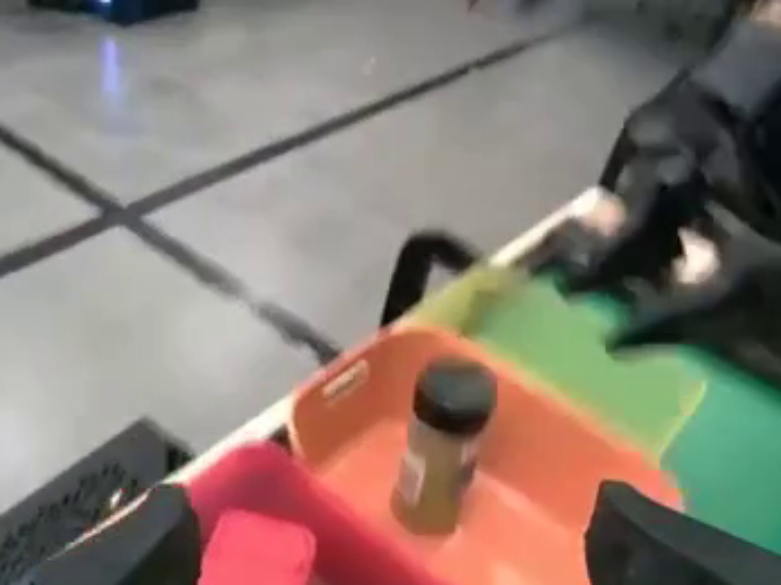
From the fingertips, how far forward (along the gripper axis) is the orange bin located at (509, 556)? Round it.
Around 30 cm.

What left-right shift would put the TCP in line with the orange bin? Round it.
10 cm right.

